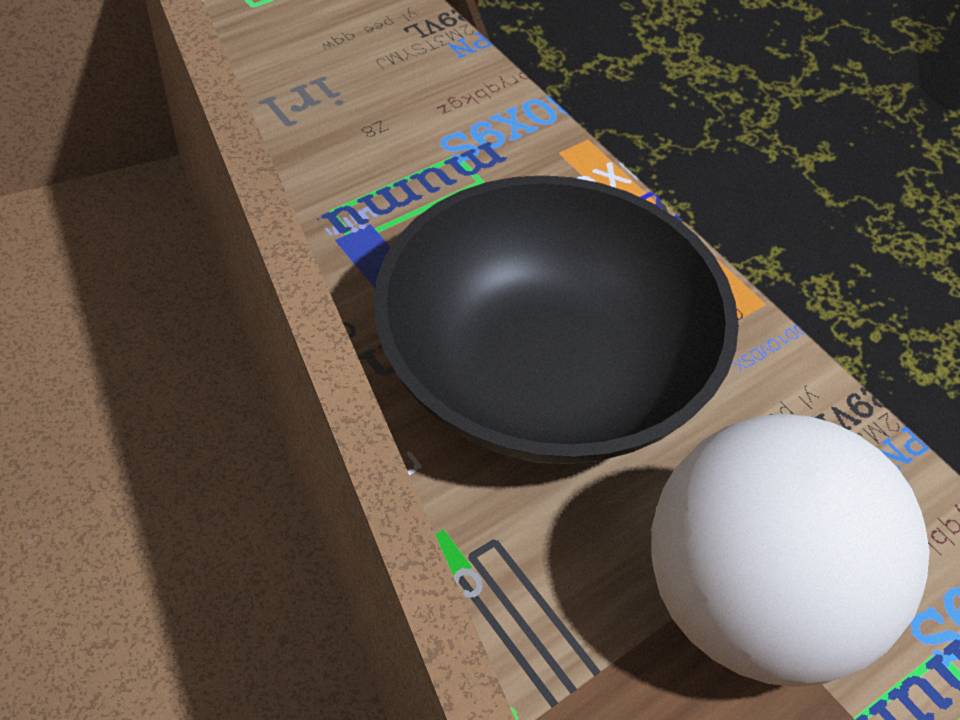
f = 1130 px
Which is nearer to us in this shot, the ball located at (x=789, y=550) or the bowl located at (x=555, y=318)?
ball
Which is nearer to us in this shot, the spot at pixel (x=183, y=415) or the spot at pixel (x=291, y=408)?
spot at pixel (x=291, y=408)
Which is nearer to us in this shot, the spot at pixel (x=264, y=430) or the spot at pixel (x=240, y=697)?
spot at pixel (x=240, y=697)
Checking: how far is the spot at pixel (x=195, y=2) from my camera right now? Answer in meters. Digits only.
0.245
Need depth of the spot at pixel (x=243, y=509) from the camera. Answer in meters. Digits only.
0.251
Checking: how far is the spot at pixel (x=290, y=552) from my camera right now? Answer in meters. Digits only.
0.245
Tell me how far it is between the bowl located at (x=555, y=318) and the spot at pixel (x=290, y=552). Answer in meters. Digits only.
0.090
